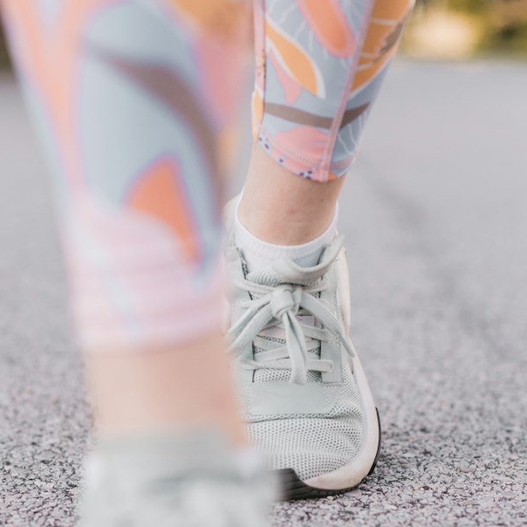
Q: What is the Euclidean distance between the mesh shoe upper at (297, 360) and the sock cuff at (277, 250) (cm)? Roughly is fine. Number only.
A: 6
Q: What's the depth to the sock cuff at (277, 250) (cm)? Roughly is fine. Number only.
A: 106
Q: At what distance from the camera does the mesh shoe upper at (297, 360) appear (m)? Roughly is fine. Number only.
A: 1.06
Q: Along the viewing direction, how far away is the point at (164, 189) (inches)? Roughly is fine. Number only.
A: 28
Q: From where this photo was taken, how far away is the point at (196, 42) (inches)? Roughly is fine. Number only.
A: 28
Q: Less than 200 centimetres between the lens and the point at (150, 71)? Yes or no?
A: yes
